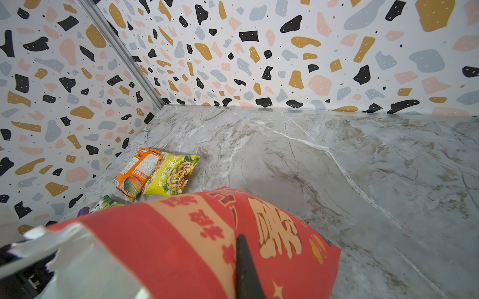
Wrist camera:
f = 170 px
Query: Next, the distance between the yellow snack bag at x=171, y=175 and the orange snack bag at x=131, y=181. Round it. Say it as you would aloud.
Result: Fifteen centimetres.
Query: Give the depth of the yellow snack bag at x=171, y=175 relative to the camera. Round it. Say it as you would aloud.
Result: Forty-three centimetres.
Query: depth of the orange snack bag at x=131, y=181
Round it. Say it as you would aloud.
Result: Forty-eight centimetres.
